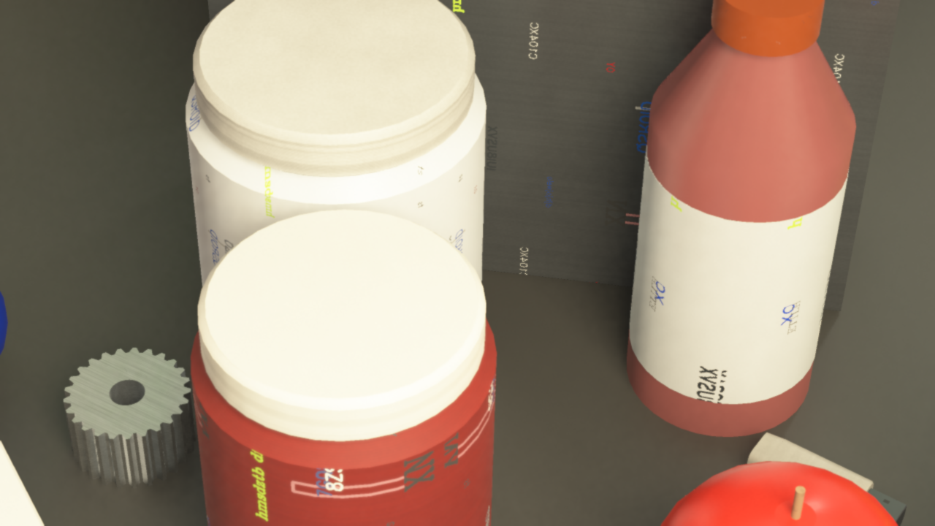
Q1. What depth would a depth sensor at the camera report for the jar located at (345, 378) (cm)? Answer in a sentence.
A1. Its depth is about 50 cm.

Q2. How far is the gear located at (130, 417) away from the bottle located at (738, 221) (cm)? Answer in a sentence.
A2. I get 19 cm.

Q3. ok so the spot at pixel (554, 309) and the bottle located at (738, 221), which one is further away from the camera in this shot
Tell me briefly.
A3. Looks like the spot at pixel (554, 309).

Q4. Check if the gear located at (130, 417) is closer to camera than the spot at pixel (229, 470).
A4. no

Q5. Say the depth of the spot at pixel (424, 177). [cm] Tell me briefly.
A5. Approximately 57 cm.

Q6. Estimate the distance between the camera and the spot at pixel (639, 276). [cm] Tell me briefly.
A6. 63 cm.

